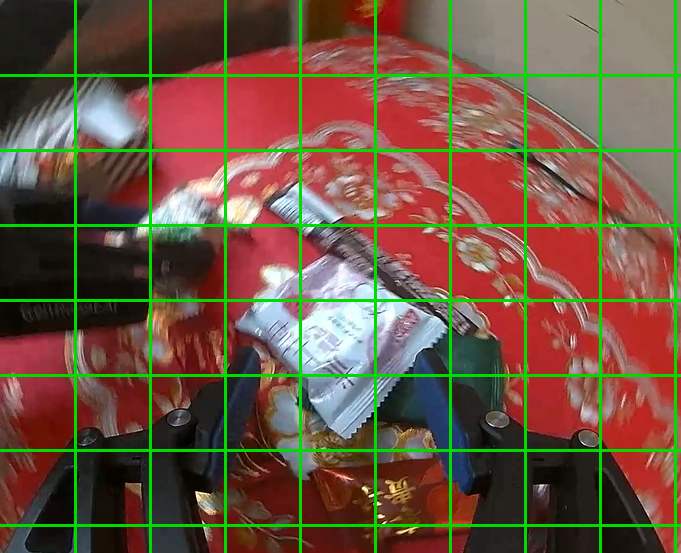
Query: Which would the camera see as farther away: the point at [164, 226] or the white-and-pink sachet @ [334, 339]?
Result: the point at [164, 226]
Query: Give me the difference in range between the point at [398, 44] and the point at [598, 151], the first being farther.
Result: about 10.8cm
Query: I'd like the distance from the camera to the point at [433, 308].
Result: about 16.8cm
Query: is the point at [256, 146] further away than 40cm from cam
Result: no
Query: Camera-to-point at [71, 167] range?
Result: about 18.5cm
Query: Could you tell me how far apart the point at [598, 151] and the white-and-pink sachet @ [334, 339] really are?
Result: about 45.3cm
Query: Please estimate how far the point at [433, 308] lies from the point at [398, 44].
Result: about 48.0cm
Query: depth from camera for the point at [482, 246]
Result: about 20.6cm
